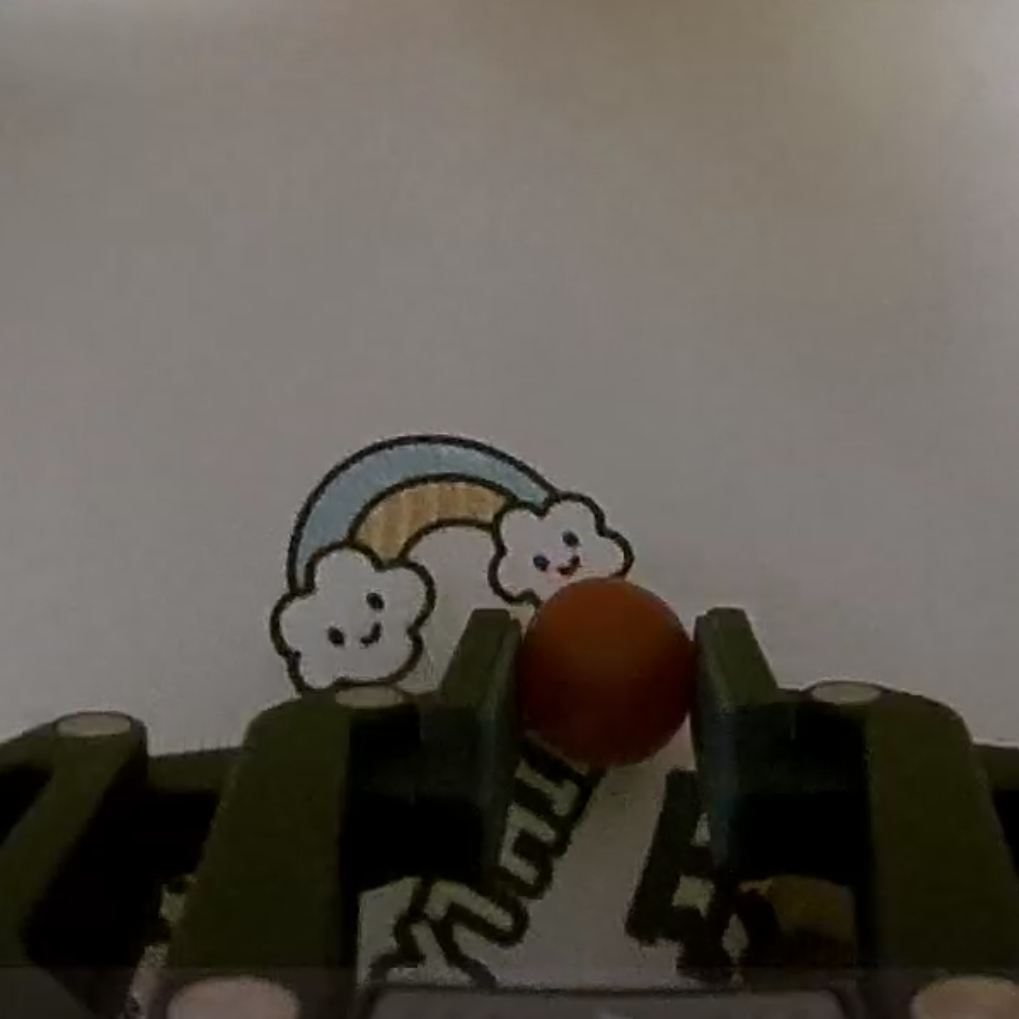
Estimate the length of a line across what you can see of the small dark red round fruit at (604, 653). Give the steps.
True span ~ 2.2 cm
Opposite edges: (604, 580), (604, 765)
Apparent span = 765 - 580 = 185 px
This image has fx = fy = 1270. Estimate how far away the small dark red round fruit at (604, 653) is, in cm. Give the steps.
Depth = focal length * true span / apparent span = 1270 * 2.2 / 185 = 15.1 cm
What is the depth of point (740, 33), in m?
0.295
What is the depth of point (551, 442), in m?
0.201
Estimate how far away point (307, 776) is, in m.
0.088
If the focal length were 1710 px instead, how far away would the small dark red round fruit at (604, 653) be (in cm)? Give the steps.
Depth = focal length * true span / apparent span = 1710 * 2.2 / 185 = 20.3 cm
